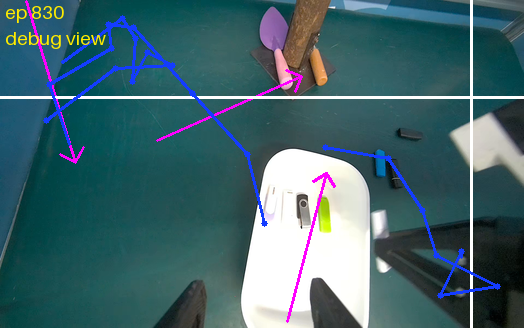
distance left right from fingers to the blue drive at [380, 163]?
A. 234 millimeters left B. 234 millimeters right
B
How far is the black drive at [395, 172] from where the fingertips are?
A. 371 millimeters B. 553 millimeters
A
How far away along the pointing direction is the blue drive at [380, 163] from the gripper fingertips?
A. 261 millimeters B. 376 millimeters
A
